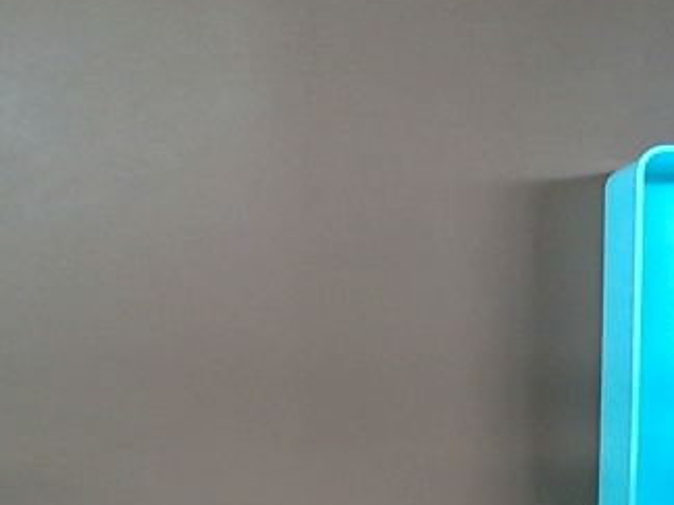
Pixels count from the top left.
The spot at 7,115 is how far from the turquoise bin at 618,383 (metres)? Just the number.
0.444
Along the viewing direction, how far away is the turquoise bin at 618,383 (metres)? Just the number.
0.494
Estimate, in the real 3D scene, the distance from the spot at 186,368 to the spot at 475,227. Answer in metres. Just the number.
0.224
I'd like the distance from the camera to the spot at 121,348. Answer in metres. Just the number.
0.569
